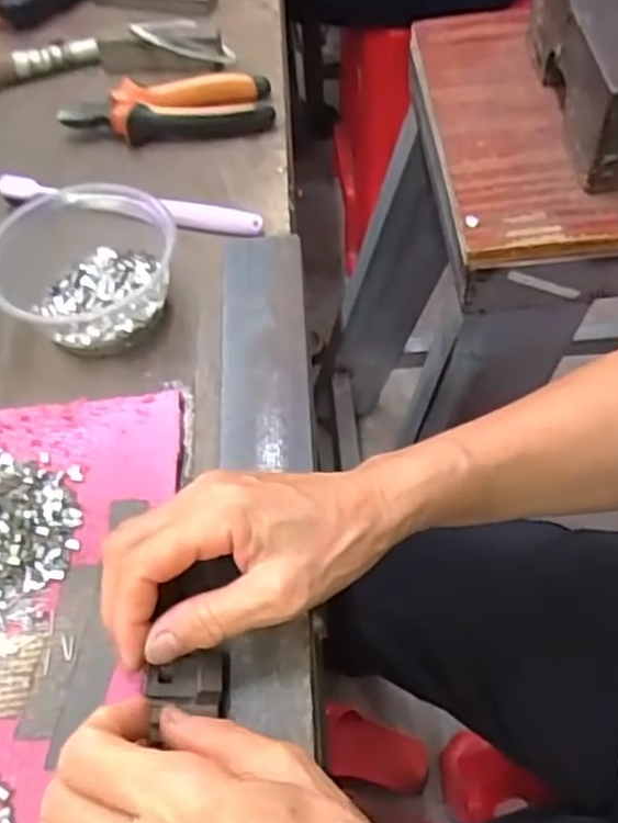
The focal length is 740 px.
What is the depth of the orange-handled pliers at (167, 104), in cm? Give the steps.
Opposite edges: (58, 119), (270, 101)
Real size across the line of sight ≈ 15.5 cm
Size in the image = √((270 - 58)² + (119 - 101)²) = 213 px
Depth = focal length × real size / size in the image = 740 × 15.5 / 213 = 53.8 cm
